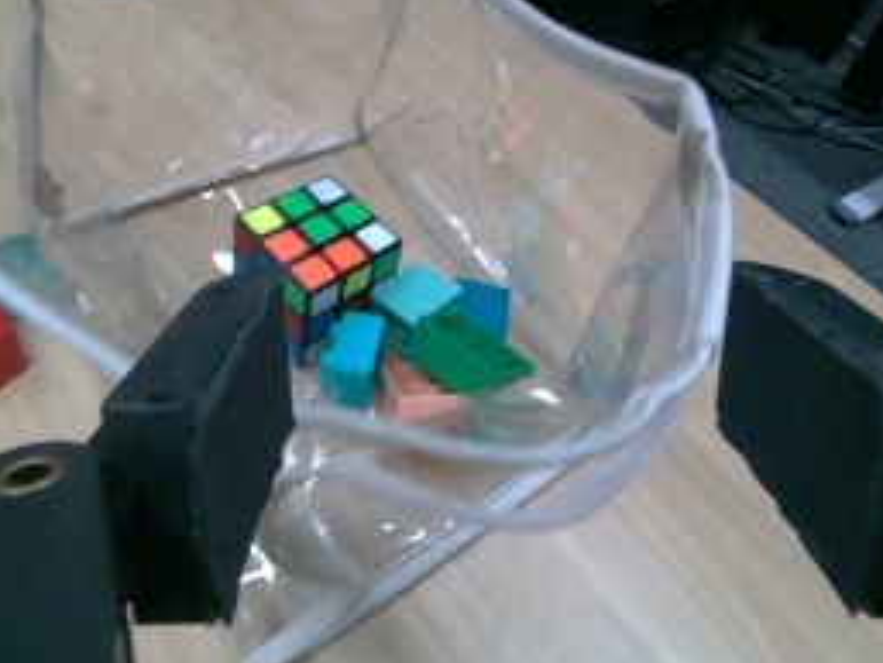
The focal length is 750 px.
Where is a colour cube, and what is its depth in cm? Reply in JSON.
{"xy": [314, 235], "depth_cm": 33.4}
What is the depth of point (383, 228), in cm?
34.7
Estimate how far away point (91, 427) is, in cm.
31.5
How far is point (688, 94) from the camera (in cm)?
19.7
